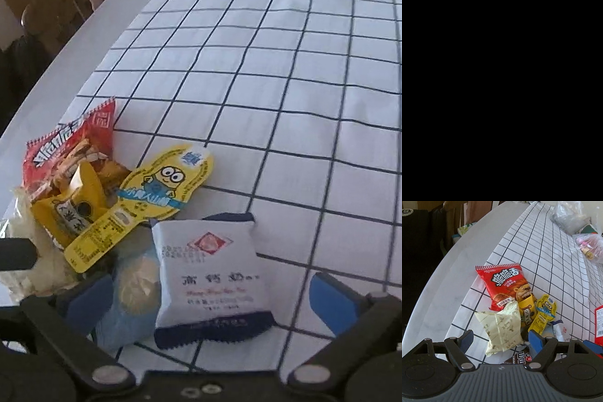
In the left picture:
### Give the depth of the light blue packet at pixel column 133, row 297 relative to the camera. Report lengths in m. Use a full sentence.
The z-distance from the camera to the light blue packet at pixel column 133, row 297 is 0.195 meters.

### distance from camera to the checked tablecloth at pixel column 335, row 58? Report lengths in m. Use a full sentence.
The checked tablecloth at pixel column 335, row 58 has a depth from the camera of 0.265 meters.

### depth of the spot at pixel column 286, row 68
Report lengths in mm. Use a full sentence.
Looking through the camera, the spot at pixel column 286, row 68 is about 273 millimeters away.

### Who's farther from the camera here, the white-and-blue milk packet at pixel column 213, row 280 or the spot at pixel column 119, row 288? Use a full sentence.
Given the white-and-blue milk packet at pixel column 213, row 280 and the spot at pixel column 119, row 288, the farther one from the lens is the spot at pixel column 119, row 288.

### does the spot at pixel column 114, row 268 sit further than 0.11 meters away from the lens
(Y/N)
Y

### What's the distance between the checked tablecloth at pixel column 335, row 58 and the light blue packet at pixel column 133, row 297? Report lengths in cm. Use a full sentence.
Going straight from the checked tablecloth at pixel column 335, row 58 to the light blue packet at pixel column 133, row 297 covers 25.1 centimeters.

